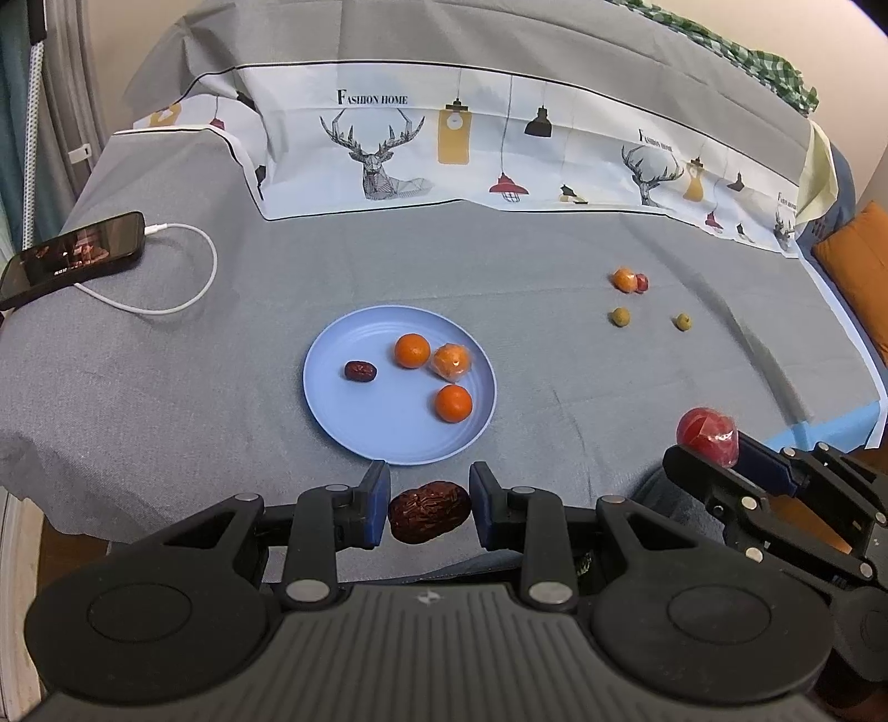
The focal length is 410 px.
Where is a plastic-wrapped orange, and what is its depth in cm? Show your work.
Location: (451, 362)
Opposite edges: (438, 374), (465, 347)
Apparent span = √((465 − 438)² + (374 − 347)²) = 38 px
Physical span ≈ 4.0 cm
Distance = focal length × physical span ÷ apparent span = 410 × 4.0 ÷ 38 = 43.2 cm
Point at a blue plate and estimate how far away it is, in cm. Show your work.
Location: (387, 417)
Opposite edges: (304, 363), (494, 407)
Apparent span = √((494 − 304)² + (407 − 363)²) = 195 px
Physical span ≈ 19.5 cm
Distance = focal length × physical span ÷ apparent span = 410 × 19.5 ÷ 195 = 41.0 cm
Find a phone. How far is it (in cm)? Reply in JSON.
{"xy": [106, 246], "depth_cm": 25.9}
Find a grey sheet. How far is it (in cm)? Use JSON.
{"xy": [131, 422], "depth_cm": 23.1}
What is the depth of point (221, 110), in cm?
47.6
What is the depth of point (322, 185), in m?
0.624
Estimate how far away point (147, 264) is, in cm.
28.7
